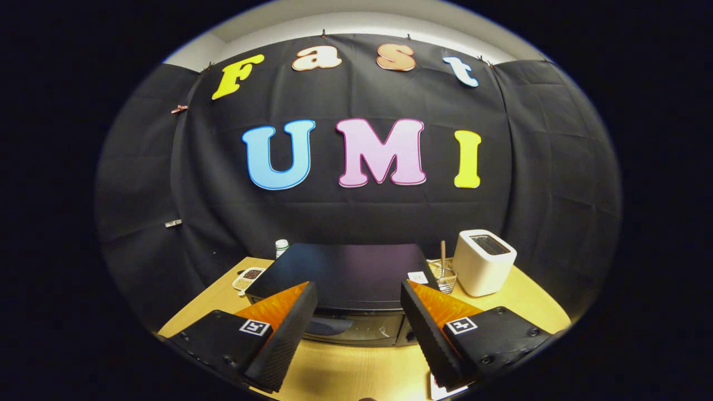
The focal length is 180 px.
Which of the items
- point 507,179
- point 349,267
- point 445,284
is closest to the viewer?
point 349,267

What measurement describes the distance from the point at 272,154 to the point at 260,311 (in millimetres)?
729

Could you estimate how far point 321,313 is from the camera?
8.35 inches

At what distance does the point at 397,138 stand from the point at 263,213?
26.20 inches

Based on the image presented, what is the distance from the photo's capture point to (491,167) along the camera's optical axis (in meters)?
0.723

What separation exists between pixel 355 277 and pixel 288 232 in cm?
53.8

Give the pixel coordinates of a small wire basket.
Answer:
(443, 275)

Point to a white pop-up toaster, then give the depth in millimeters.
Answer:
[483,262], 360 millimeters

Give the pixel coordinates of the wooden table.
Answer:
(356,373)

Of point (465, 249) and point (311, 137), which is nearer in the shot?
point (465, 249)

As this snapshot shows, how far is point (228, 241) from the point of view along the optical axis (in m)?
0.691

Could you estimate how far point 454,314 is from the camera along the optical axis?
3.05 inches

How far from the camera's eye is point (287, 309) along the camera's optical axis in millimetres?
91

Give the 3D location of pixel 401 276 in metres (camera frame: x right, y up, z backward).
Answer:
(0.067, -0.130, -0.276)

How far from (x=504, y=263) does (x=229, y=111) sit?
1.249 metres

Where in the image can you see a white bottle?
(282, 247)

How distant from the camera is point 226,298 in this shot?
0.386 m

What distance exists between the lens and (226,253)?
0.689m

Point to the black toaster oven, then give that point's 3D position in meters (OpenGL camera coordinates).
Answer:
(343, 273), at (-0.031, -0.130, -0.297)

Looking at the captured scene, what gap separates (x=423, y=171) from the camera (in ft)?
2.327

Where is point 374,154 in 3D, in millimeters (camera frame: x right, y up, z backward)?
(50, 239, -685)

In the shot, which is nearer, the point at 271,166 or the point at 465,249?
the point at 465,249
